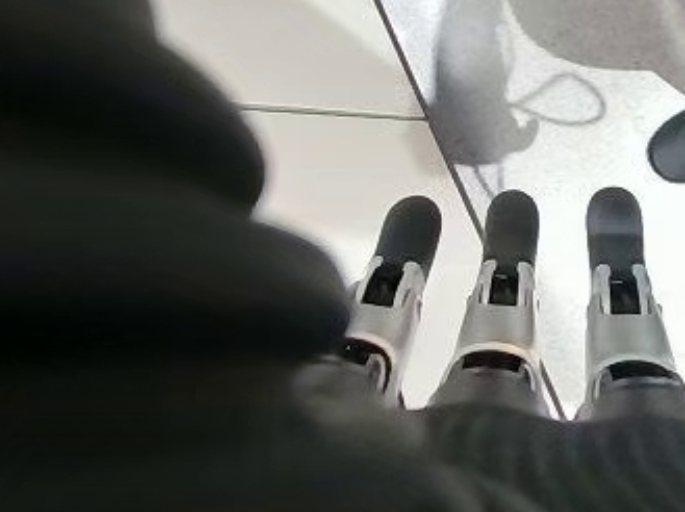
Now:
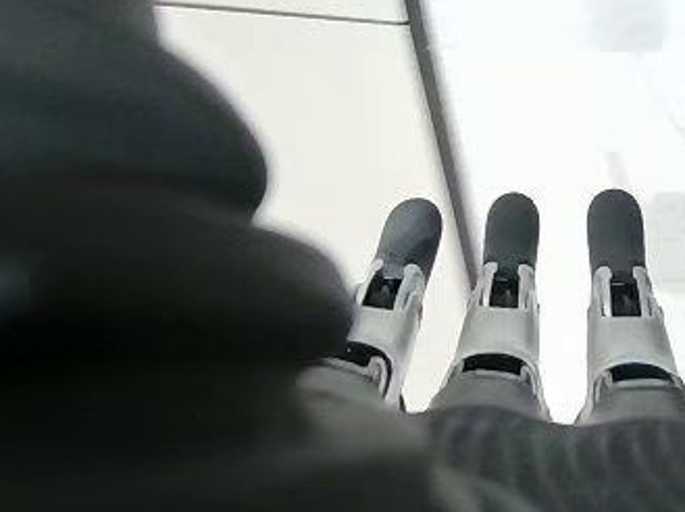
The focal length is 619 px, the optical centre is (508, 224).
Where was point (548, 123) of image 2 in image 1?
[559, 207]
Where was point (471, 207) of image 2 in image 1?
hidden
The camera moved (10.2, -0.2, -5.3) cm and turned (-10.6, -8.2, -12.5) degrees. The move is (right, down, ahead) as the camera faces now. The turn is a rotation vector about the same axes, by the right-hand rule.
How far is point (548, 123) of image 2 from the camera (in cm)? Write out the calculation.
Match in image 1: (559, 207)
Lens distortion: small
Corrected for the turn = (559, 207) rotated by (10.6, 8.2, 12.5) degrees = (667, 112)
Disparity in x = 667 − 548 = 119 px
Pixels from centre = 667 − 508 = 159 px
Depth = (focal length × move right − pixels from centre × move ahead) ÷ disparity = (619 × 10.2 − 159 × (-5.3)) ÷ 119 = (6313.8 − (-842.7)) ÷ 119 = 7156.5 ÷ 119 = 60.1 cm
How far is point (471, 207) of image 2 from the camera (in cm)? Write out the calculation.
Match in image 1: hidden, so can't triangulate
Depth ≈ 56.5 cm
